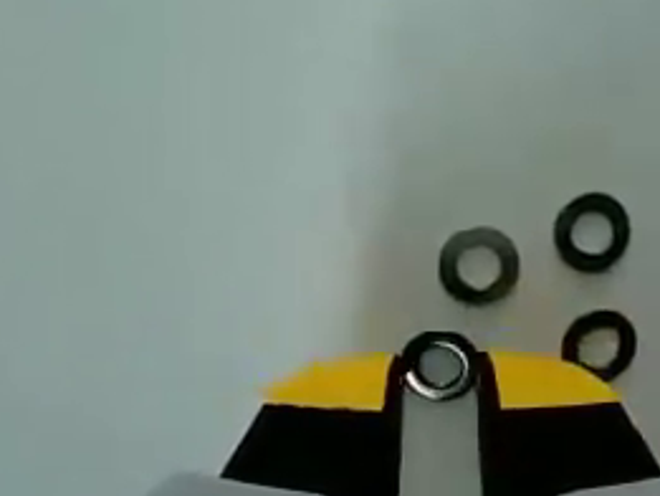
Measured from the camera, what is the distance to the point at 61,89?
0.514ft

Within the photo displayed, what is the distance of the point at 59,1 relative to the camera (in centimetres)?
15.5

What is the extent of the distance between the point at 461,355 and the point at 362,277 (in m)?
0.031

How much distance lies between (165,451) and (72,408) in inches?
1.54

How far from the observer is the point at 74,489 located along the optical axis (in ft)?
0.568

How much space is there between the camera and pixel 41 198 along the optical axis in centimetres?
16.2

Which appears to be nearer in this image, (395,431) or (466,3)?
(395,431)

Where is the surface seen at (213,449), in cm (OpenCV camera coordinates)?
(-3.7, 6.2, 15.3)

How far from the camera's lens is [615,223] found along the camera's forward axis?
11.7cm

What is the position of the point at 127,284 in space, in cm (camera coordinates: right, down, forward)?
(-6.1, 1.4, 15.5)

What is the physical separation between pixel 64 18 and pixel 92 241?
75mm

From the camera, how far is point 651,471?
6.5 cm

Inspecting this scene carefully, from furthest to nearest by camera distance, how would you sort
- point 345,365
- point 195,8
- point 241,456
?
point 195,8 → point 345,365 → point 241,456

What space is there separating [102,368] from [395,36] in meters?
0.136

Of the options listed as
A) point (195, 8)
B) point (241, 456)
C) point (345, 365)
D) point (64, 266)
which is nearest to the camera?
point (241, 456)

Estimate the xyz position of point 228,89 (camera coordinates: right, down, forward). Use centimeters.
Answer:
(-2.9, -4.2, 14.0)

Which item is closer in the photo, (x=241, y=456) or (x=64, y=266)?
(x=241, y=456)

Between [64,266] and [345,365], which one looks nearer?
[345,365]

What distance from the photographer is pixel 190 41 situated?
5.60 inches

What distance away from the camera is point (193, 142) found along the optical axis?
0.144 m

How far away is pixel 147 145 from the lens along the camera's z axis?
0.149 m

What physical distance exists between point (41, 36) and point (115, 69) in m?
0.040

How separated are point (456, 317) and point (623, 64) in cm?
7.7
